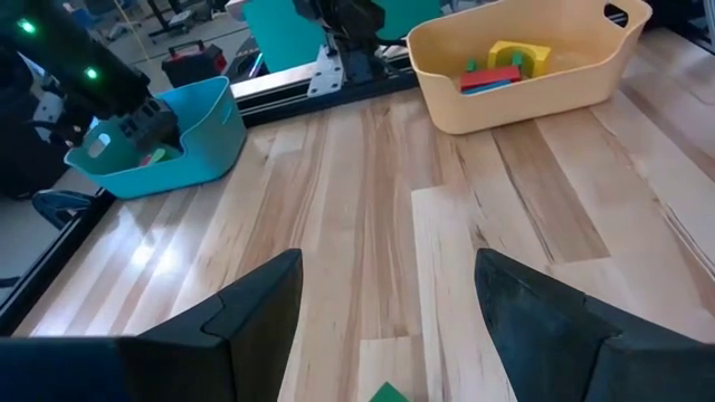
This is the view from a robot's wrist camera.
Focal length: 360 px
Is the pixel column number of the yellow bin at (566, 26) lower than that of the image's centre column?
No.
For a grab at the centre of this view, which way would the grab be too far relative to the red block at (483, 77), right or left?
Left.
